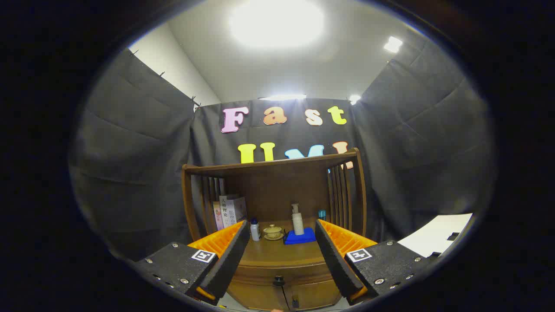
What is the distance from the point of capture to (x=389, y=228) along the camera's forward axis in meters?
0.814

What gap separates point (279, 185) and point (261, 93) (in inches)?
114.53

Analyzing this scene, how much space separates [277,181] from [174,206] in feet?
2.658

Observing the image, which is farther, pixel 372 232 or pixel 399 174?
pixel 372 232

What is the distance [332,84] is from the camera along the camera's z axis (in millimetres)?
2480

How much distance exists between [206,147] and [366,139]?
5.083ft

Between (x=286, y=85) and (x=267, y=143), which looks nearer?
(x=267, y=143)

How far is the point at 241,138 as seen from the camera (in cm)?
126.3

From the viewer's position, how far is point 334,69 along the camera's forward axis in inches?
79.48

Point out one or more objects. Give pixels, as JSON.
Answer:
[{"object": "black cloth booth wall", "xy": [130, 173]}]

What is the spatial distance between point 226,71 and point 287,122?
6.710ft

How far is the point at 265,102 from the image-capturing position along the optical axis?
4.758ft

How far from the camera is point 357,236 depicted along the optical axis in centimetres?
9.0

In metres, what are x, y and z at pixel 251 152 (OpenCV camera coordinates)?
(-0.264, -0.095, 1.233)

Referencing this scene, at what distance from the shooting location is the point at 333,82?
241.3cm

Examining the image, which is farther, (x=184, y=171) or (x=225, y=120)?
(x=225, y=120)

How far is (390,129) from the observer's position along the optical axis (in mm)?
926

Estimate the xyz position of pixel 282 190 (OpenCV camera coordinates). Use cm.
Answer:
(0.7, 16.6, 71.4)
